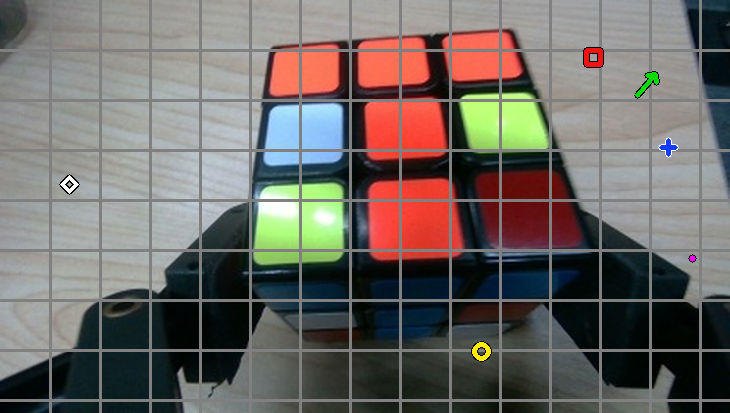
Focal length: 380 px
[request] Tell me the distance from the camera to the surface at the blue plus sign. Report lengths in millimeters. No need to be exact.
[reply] approximately 133 mm
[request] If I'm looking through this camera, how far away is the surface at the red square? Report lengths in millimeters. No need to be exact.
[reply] approximately 157 mm
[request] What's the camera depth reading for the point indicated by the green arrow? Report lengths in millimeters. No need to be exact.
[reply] approximately 151 mm
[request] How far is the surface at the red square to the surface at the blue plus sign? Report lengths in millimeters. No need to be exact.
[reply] approximately 50 mm
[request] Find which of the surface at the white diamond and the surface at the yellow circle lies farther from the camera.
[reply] the surface at the white diamond
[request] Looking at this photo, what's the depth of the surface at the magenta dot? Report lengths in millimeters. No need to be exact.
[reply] approximately 113 mm
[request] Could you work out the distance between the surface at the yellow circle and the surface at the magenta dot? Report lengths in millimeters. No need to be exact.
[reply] approximately 73 mm
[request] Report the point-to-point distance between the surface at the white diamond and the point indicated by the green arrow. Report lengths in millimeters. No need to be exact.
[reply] approximately 234 mm
